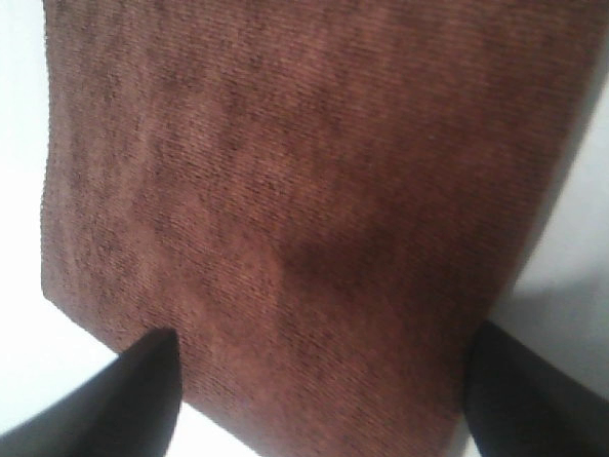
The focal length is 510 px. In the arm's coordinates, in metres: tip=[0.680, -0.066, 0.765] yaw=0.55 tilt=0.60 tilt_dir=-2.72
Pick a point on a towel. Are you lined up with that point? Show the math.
Towel: at (299, 185)
Where the gripper would land if it went straight down: (353, 334)
Offset right in the picture ≈ -0.017 m
Offset up in the picture ≈ 0.037 m
Picture right, in the arm's axes = (cos(yaw), sin(yaw)) = (cos(0.55), sin(0.55)) = (0.853, 0.523)
Picture up, in the arm's axes = (-sin(yaw), cos(yaw)) = (-0.523, 0.853)
Move = offset right × picture right + offset up × picture up = -0.017 × (0.853, 0.523) + 0.037 × (-0.523, 0.853) = (-0.034, 0.023) m
Target = tip + move = (0.680, -0.066) + (-0.034, 0.023) = (0.646, -0.043) m
Length of the move = √((-0.034)² + 0.023²) = 0.041 m
Lined up (within 0.02 m)? 0.041 ≥ 0.02, so no
